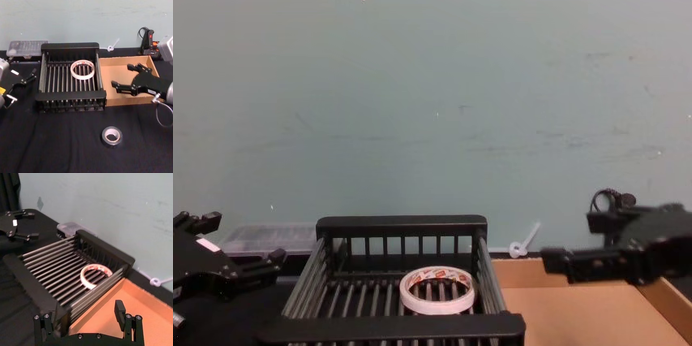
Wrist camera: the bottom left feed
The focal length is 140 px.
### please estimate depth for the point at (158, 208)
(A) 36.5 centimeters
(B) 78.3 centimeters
(A)

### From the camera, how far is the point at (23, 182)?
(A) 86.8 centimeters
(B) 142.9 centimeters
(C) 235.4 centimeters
(A)

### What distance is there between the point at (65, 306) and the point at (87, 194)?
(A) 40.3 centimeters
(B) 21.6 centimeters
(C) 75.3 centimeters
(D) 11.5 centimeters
(A)

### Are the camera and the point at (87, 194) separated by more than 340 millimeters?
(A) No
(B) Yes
(B)

